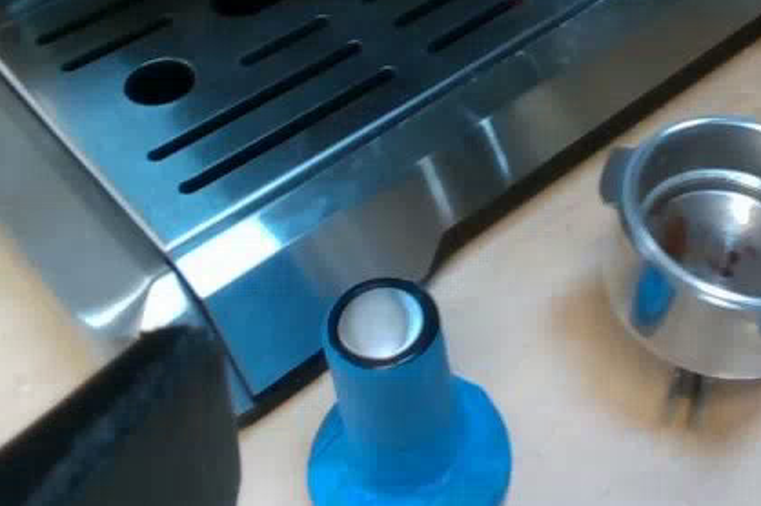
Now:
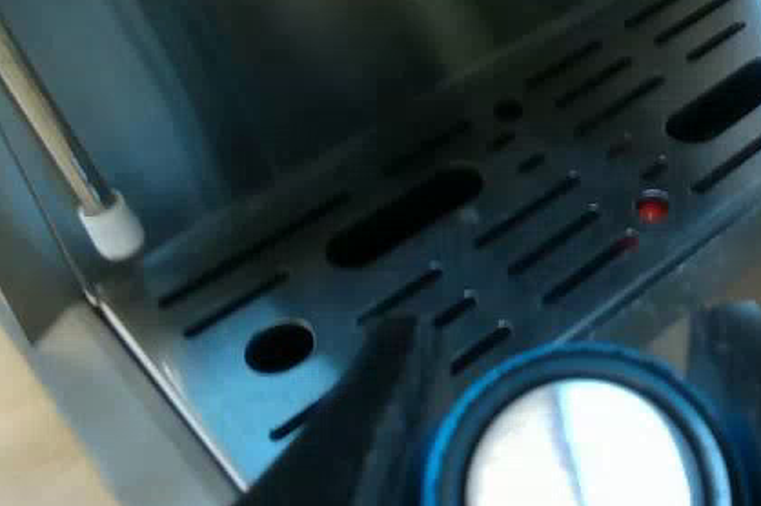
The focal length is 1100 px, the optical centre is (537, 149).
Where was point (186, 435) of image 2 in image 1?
[63, 156]
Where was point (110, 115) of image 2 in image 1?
out of view
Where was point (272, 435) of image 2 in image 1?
[150, 157]
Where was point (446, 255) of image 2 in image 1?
[333, 8]
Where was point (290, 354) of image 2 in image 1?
[171, 88]
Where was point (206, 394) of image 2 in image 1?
[84, 121]
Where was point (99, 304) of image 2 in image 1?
out of view
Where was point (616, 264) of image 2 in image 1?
[501, 19]
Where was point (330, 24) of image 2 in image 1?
out of view
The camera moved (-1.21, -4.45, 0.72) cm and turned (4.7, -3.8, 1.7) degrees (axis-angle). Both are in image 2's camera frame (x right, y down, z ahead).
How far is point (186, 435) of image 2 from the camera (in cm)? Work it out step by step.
Same point in image 1: (63, 156)
Lens distortion: small
Without the rotation = (63, 156) rotated by (-4.7, 3.8, -1.7) degrees = (147, 258)
Disparity in y = 258 - 435 = -177 px
Pixels from centre = 258 - 149 = 109 px
Depth = (focal length · move down - pixels from centre · move ahead) / disparity = (1100 · (-4.45) - 109 · 0.72) / (-177) = (-4895 - 78.48) / (-177) = -4973.48 / (-177) = 28.1 cm
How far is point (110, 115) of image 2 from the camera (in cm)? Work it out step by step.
Same point in image 1: out of view, so can't triangulate
Estimated depth ≈ 29.9 cm
